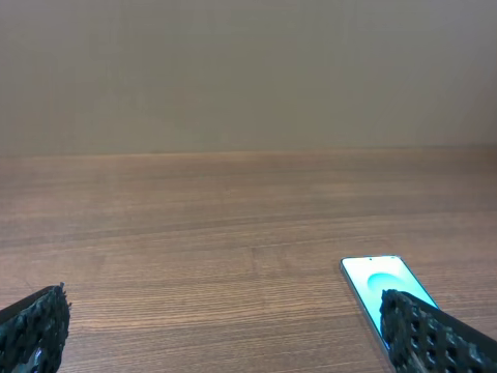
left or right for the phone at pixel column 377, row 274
right
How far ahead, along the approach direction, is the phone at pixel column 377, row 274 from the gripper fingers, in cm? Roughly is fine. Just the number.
20
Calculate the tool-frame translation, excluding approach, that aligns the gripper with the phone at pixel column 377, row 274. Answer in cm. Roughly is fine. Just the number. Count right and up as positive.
(15, -16)
